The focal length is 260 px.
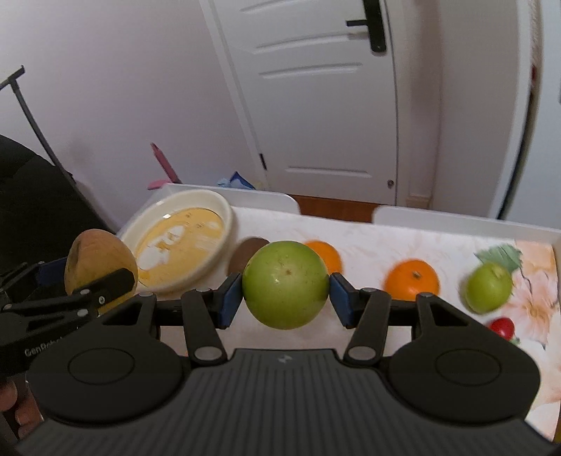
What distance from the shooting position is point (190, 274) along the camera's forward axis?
29.9 centimetres

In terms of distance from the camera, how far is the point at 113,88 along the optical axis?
69.9 cm

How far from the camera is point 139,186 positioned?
2.927 ft

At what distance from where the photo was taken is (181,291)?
0.320 metres

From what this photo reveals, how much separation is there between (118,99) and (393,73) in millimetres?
1066

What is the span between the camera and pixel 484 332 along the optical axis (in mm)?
54

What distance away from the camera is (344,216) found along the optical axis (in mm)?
1438

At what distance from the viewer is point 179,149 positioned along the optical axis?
41.35 inches

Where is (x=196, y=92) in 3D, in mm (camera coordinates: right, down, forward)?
(-404, -586, 1068)

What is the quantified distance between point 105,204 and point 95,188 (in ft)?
0.233

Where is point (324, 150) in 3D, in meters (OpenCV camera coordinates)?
(0.211, -0.352, 1.320)

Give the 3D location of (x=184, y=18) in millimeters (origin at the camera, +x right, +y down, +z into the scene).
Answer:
(-453, -914, 869)

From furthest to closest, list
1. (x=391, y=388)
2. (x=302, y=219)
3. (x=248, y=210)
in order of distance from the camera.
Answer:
1. (x=248, y=210)
2. (x=302, y=219)
3. (x=391, y=388)

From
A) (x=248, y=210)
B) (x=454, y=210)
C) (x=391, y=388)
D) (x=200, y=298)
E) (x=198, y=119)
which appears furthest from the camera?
(x=198, y=119)

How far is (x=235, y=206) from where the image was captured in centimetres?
42.0

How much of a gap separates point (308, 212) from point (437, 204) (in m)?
0.744

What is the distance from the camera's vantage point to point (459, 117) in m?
0.538

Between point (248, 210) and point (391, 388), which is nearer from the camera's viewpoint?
point (391, 388)

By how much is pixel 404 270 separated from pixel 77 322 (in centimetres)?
26.2

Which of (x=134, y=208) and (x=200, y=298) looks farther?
(x=134, y=208)

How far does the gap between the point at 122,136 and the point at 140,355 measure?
0.973m

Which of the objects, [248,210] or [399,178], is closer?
[248,210]

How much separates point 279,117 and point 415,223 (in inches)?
44.48
